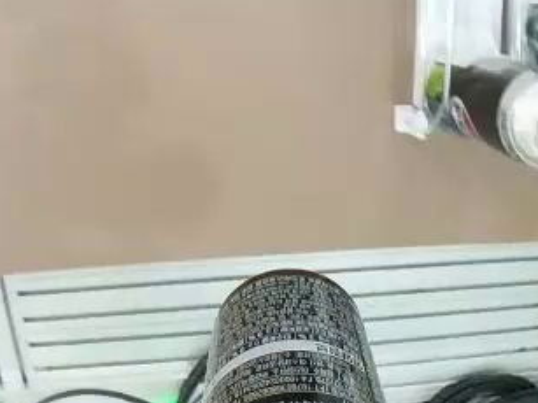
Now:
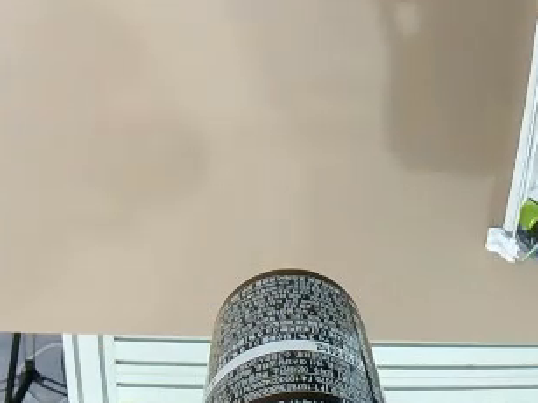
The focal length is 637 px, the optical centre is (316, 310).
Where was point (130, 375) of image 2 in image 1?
[44, 332]
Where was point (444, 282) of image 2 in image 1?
[350, 177]
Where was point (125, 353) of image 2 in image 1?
[34, 307]
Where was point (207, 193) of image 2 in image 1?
[62, 102]
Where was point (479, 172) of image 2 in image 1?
[374, 42]
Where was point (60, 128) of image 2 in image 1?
out of view
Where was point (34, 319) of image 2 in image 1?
out of view
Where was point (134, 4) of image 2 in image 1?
out of view
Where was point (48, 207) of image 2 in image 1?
out of view
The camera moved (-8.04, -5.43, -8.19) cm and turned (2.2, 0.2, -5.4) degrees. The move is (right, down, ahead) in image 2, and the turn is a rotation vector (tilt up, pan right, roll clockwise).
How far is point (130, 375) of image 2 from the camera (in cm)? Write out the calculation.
Match in image 1: (44, 332)
Lens distortion: too large to triangulate
Depth by eye: about 71.7 cm
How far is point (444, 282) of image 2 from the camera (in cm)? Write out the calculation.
Match in image 1: (350, 177)
Lens distortion: small
With the camera's turn undone = (350, 177) rotated by (-2.2, -0.2, 5.4) degrees = (359, 206)
Shift in x = 359 - 444 = -85 px
Pixels from centre = 359 - 316 = 43 px
Depth = (focal length * move right - pixels from centre * move ahead) / shift = (637 * (-8.04) - 43 * (-8.19)) / (-85) = (-5121.48 - (-352.17)) / (-85) = -4769.31 / (-85) = 56.1 cm
